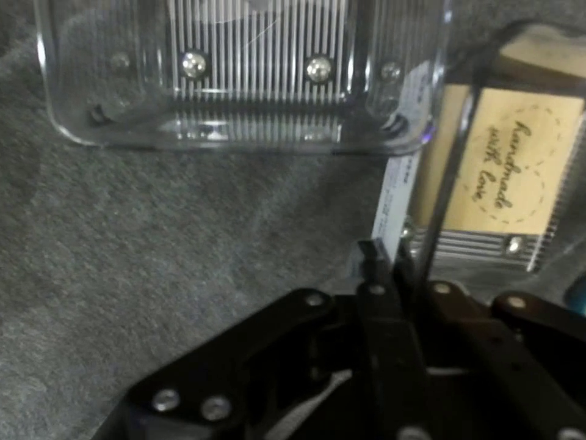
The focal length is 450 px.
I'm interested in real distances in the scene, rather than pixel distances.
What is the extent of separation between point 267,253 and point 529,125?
12.4 centimetres

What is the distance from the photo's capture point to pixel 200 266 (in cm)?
21.8

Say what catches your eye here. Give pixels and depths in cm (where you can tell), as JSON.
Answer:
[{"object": "clear tub", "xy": [460, 143]}, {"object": "wooden block", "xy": [517, 159], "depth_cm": 16.6}]

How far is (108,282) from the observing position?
0.218m

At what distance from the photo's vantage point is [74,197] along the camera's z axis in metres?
0.205

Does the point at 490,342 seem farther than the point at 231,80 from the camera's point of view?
No

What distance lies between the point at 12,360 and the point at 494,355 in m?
0.231

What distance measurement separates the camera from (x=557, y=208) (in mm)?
212

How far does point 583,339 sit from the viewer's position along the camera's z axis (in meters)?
0.103

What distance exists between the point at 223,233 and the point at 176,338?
0.200ft

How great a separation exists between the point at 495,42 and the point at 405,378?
158 mm

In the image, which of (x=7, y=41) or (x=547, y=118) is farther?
(x=7, y=41)

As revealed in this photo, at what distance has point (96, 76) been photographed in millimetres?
189

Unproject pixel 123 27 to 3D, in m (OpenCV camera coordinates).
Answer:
(-0.069, -0.078, 0.184)

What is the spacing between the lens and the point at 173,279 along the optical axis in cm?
21.9

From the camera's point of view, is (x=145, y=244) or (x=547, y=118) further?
(x=145, y=244)

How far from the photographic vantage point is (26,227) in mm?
208

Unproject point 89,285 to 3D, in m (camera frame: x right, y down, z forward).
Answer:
(-0.097, 0.031, 0.218)
